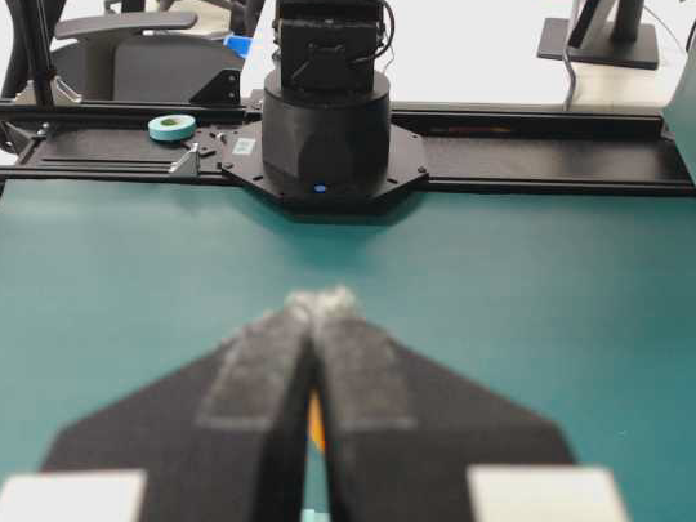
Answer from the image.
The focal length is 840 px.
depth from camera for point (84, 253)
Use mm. Approx. 706 millimeters.
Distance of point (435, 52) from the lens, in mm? Approx. 1143 millimeters.
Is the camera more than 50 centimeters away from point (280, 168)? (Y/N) Y.
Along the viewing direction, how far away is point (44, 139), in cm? Approx. 88.5 centimeters.
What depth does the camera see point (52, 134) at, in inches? Approx. 35.3 inches.
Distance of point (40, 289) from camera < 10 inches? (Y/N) N.
